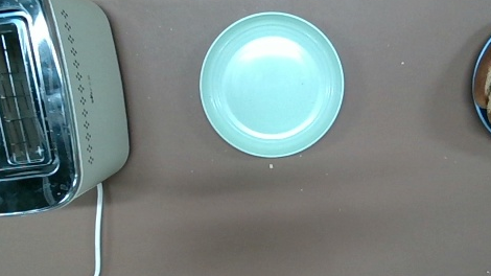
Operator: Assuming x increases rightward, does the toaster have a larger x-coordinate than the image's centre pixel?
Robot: no
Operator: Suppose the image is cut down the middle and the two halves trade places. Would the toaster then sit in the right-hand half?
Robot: yes
